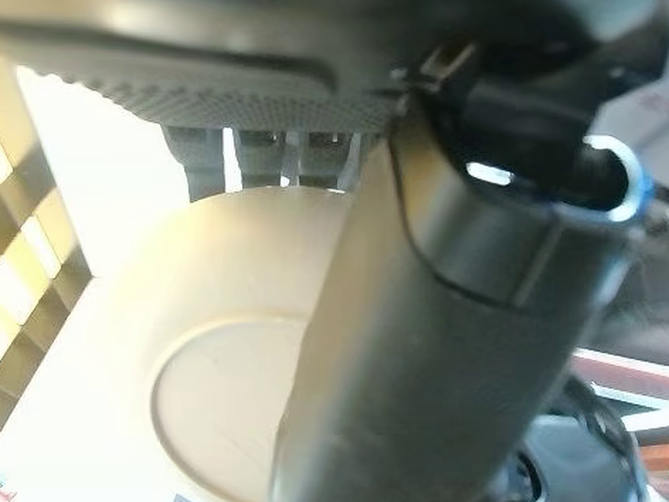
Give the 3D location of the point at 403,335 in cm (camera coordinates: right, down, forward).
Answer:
(1.0, 1.3, 6.6)

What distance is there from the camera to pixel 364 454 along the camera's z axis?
0.077 metres

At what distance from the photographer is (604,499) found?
0.187 metres

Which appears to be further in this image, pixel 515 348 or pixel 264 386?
pixel 264 386

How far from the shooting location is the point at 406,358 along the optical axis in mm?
67

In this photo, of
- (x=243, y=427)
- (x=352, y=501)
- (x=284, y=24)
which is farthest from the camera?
(x=243, y=427)

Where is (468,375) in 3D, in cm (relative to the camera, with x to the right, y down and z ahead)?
(2.0, 1.9, 6.7)

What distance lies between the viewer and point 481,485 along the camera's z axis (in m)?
0.080

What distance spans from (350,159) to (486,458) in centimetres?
7.1

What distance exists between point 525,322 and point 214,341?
74 millimetres

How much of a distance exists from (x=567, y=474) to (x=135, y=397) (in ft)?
0.557

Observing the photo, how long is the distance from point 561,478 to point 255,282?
0.513ft

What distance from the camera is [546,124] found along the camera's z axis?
0.195ft

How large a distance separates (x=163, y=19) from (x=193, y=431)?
10.7cm

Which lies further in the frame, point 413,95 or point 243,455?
point 243,455

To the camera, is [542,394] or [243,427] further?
[243,427]

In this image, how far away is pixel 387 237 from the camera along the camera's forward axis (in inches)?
2.52

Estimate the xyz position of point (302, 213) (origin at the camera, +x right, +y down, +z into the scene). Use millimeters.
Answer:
(-8, -9, 107)

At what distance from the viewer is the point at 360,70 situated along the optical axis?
0.060m

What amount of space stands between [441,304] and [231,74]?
0.044m

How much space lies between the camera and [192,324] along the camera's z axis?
0.351ft

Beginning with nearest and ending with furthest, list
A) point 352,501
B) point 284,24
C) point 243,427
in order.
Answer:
point 284,24
point 352,501
point 243,427

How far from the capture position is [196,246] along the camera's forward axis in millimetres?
111
